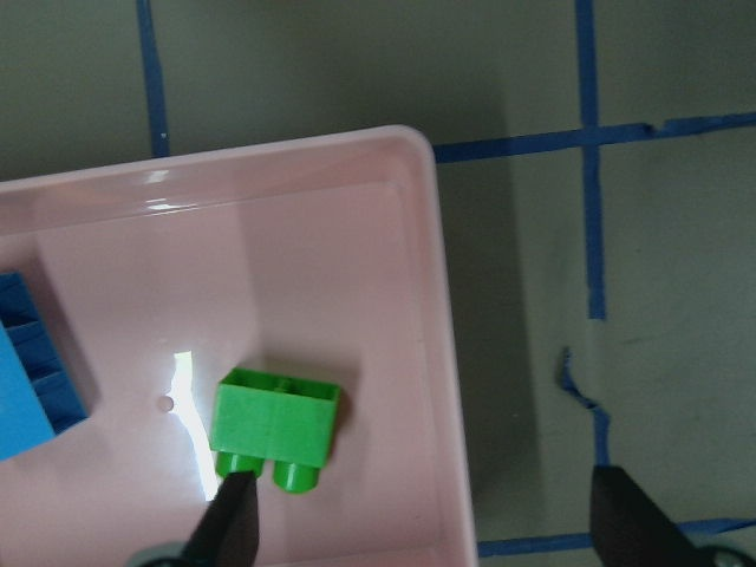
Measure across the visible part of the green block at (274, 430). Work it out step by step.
True size ≈ 6.4 cm
Opposite edges: (213, 420), (331, 441)
Apparent size = √((331 - 213)² + (441 - 420)²) = 120 px
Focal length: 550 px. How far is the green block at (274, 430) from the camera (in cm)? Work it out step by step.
Distance from the camera = focal length × true size / apparent size = 550 × 6.4 / 120 = 29.3 cm
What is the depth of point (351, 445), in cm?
32.7
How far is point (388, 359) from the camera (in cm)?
32.1
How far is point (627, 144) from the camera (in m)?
0.308
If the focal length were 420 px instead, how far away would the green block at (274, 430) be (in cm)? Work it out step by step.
Distance from the camera = focal length × true size / apparent size = 420 × 6.4 / 120 = 22.4 cm
